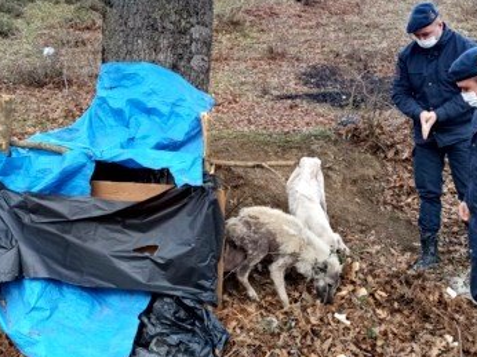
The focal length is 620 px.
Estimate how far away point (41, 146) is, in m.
3.910
